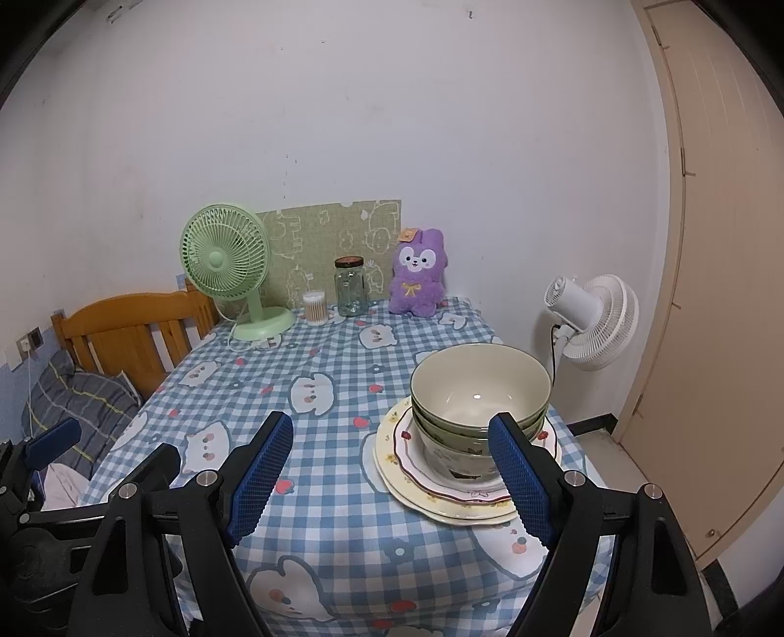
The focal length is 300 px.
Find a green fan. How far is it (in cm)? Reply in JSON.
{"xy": [224, 248], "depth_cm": 52.1}
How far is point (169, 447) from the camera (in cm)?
11.5
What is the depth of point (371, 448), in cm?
36.3
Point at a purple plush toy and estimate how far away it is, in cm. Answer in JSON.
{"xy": [420, 259], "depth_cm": 70.9}
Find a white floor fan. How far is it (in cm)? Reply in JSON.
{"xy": [600, 310], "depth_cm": 67.6}
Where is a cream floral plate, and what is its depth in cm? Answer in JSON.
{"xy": [401, 485], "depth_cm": 26.4}
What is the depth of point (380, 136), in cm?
64.9
